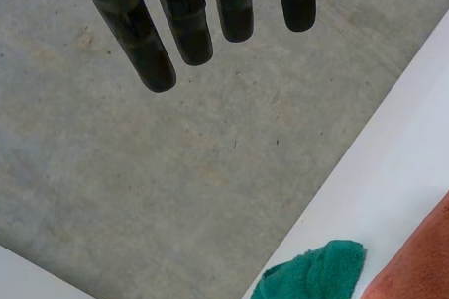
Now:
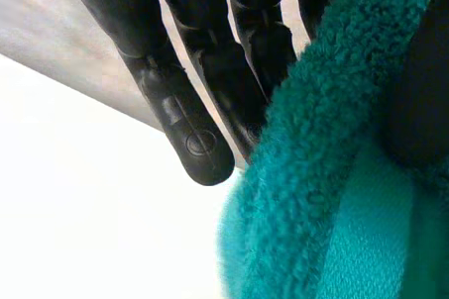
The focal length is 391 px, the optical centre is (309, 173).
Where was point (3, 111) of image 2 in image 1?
out of view
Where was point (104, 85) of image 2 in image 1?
[72, 265]
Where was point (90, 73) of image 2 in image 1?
[63, 256]
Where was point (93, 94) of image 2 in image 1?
[62, 271]
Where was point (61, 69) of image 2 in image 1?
[41, 251]
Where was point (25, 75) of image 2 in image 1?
[10, 262]
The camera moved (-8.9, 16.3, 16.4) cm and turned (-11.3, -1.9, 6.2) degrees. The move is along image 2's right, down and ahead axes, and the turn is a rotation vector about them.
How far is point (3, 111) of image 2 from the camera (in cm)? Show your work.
Same point in image 1: out of view, so can't triangulate
Estimated depth ≈ 38.2 cm
